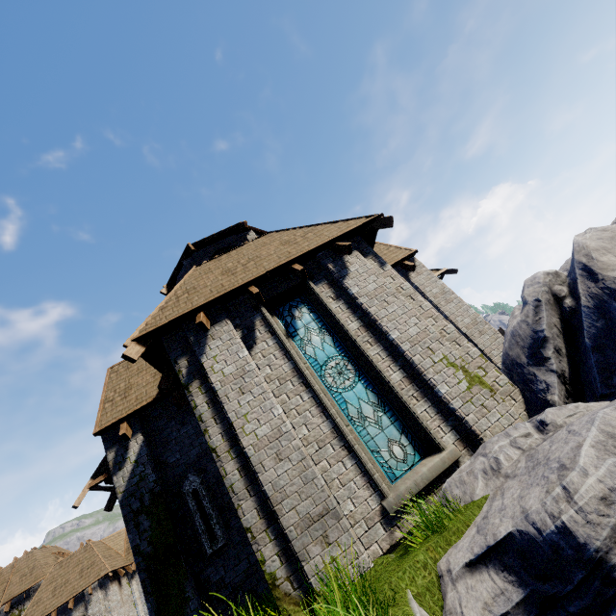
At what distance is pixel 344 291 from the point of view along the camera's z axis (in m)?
7.90

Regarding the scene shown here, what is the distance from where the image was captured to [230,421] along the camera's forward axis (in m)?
6.09

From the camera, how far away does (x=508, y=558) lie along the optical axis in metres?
3.52

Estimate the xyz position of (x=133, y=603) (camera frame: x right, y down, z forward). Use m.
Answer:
(-14.03, 23.69, 24.73)

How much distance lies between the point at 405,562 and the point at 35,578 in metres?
37.5

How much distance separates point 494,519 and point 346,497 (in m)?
2.44

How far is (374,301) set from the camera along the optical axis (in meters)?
7.46

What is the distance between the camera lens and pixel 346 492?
5.59 meters

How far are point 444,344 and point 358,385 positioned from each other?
2.11 m

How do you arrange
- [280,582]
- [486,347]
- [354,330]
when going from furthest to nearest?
[486,347] > [354,330] > [280,582]

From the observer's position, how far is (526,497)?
3727mm

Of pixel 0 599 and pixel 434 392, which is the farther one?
pixel 0 599

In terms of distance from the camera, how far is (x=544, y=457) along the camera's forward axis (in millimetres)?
4090

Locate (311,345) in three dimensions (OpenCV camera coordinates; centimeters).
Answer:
(8, 88, 733)

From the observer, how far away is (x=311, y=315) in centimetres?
776

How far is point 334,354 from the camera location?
7.19 metres

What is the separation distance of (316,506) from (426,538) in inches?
70.0

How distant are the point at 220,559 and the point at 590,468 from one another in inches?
313

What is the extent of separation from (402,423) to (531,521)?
118 inches

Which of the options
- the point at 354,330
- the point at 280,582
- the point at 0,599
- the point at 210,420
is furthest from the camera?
the point at 0,599

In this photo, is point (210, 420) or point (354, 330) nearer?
point (210, 420)

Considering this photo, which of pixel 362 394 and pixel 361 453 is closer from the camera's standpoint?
pixel 361 453

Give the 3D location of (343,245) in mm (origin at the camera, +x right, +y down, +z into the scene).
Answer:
(904, -1598, 7930)
